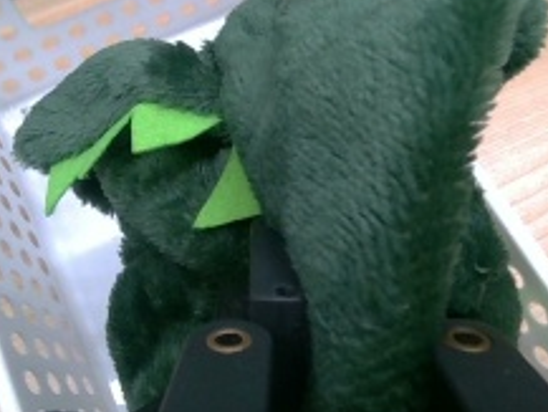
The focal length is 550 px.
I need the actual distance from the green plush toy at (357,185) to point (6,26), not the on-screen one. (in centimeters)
About 22.9 cm.
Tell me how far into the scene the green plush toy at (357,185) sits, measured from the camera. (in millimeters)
It's roughly 74 mm from the lens.
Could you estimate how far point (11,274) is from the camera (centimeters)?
The camera is 20.5 cm from point (11,274).
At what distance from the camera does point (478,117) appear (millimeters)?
The camera is 72 mm from point (478,117).
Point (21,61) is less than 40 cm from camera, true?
yes
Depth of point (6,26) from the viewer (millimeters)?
About 244 mm from the camera.
